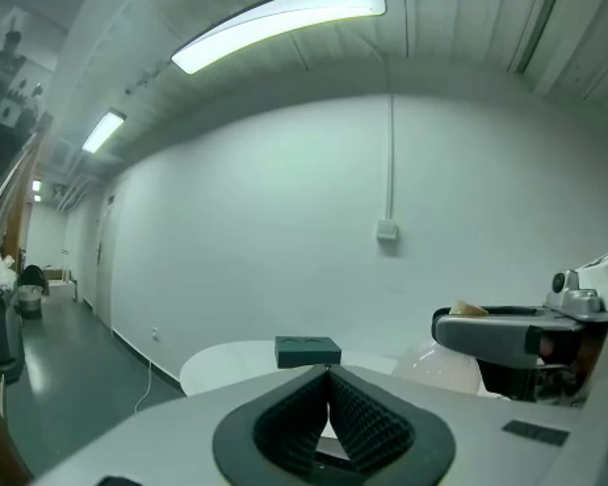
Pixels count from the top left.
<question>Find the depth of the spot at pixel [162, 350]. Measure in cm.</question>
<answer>143.0 centimetres</answer>
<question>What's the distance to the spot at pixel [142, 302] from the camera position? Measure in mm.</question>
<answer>1627 millimetres</answer>
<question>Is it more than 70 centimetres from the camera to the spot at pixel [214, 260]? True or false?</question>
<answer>True</answer>
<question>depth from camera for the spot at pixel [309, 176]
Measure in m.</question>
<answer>1.061 metres</answer>
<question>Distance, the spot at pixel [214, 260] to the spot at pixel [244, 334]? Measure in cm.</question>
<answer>50.7 centimetres</answer>
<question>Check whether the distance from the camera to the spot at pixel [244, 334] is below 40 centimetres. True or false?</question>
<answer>False</answer>
